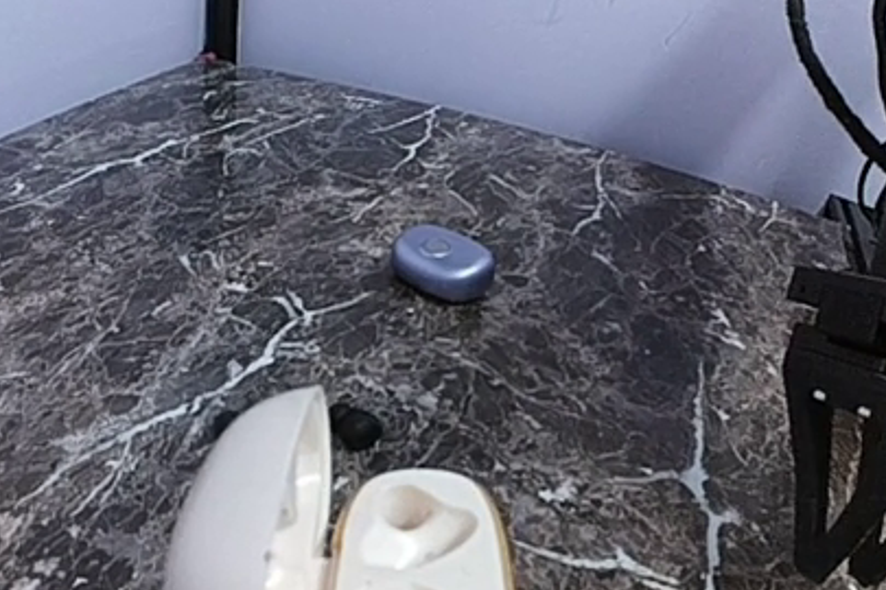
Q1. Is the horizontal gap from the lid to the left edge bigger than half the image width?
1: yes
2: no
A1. 2

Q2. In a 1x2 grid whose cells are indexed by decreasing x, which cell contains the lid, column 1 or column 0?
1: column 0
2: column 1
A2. 2

